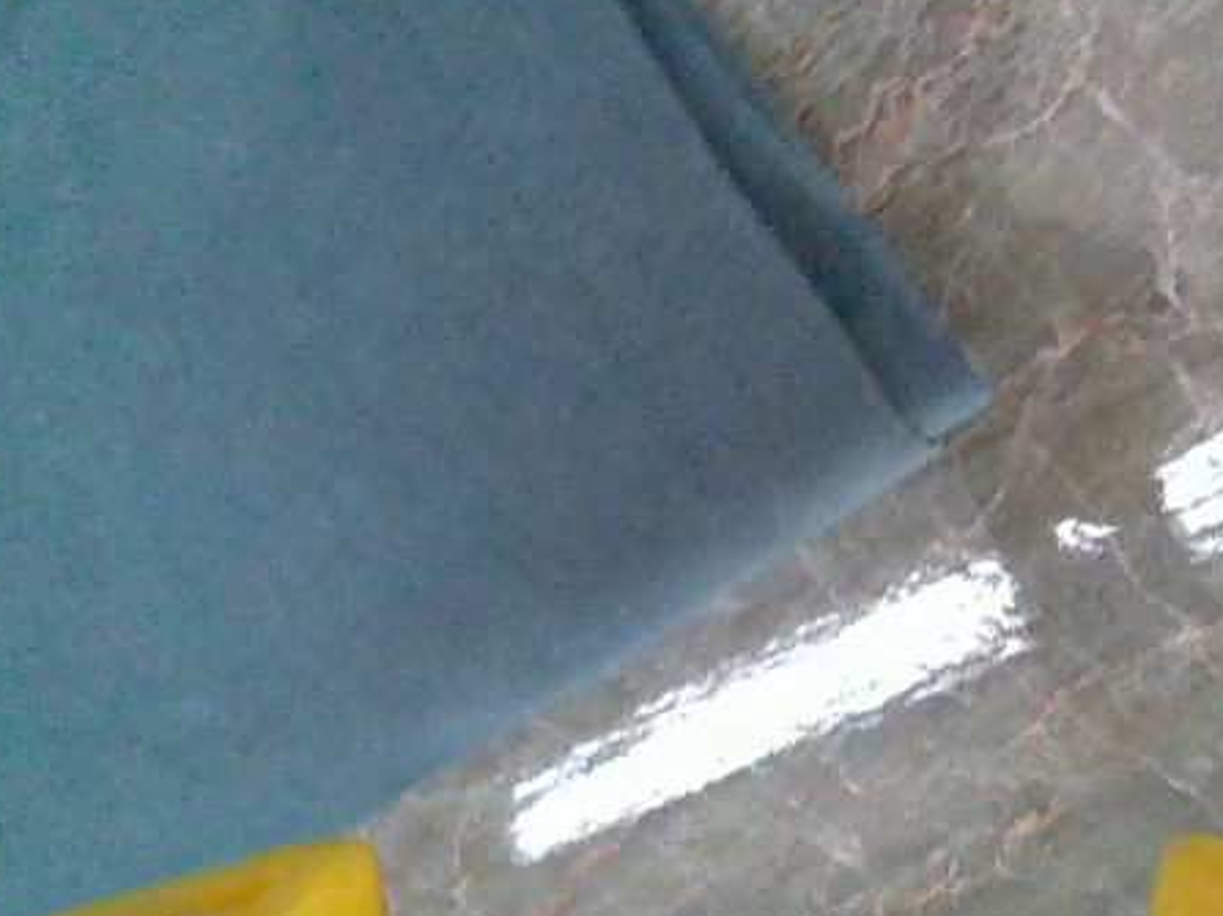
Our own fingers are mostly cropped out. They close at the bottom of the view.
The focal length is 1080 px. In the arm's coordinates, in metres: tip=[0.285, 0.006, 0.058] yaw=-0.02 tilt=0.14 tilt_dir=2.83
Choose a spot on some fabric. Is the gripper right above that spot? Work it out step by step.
Fabric: at (377, 316)
Spot straight below the gripper: (814, 628)
Gap right in the image ≈ -0.050 m
Gap up in the image ≈ 0.038 m
Image right, in the arm's axes = (cos(yaw), sin(yaw)) = (cos(-0.02), sin(-0.02)) = (1.000, -0.020)
Image up, in the arm's axes = (-sin(yaw), cos(yaw)) = (0.020, 1.000)
Move = gap right × image right + gap up × image up = -0.050 × (1.000, -0.020) + 0.038 × (0.020, 1.000) = (-0.049, 0.039) m
Target = tip + move = (0.285, 0.006) + (-0.049, 0.039) = (0.236, 0.045) m
Length of the move = √((-0.049)² + 0.039²) = 0.063 m
Lined up (within 0.02 m)? 0.063 ≥ 0.02, so no
